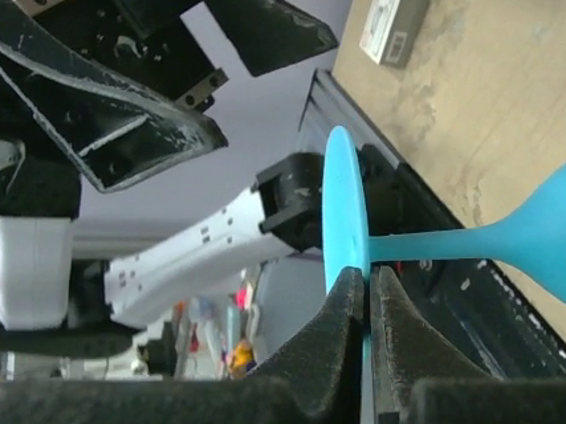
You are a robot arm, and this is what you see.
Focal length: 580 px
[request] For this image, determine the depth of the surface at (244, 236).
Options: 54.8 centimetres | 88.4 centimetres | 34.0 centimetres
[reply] 54.8 centimetres
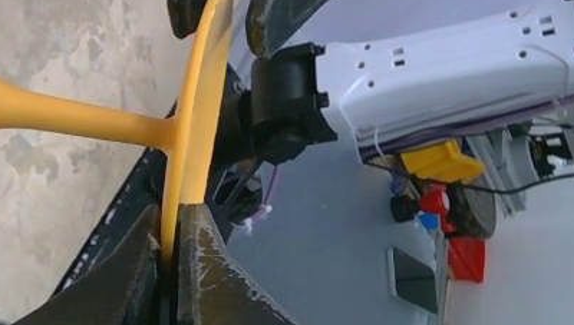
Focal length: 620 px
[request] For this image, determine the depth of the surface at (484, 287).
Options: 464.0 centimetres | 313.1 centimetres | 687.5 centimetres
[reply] 313.1 centimetres
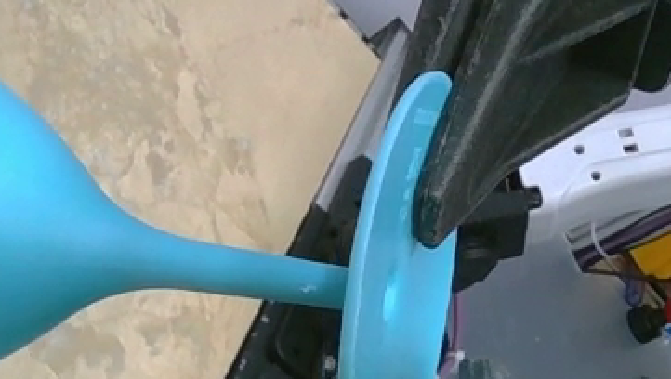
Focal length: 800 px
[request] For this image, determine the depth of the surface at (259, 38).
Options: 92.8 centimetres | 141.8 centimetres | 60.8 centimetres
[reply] 60.8 centimetres
